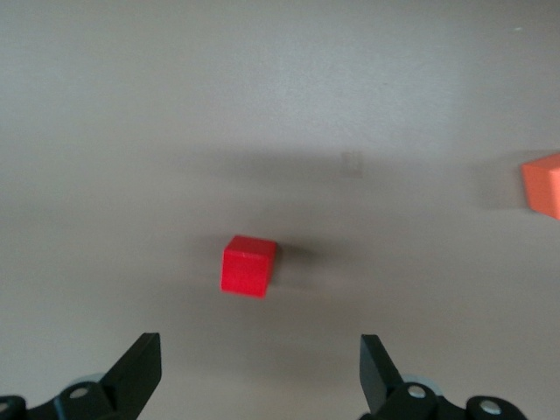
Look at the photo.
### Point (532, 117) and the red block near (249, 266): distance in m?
0.316

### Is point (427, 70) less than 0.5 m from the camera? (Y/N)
Y.

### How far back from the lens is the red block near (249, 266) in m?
0.353

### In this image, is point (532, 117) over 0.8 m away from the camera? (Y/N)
N.

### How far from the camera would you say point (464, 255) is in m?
0.373

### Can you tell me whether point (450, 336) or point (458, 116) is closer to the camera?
point (458, 116)

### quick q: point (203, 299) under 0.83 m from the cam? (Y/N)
Y.

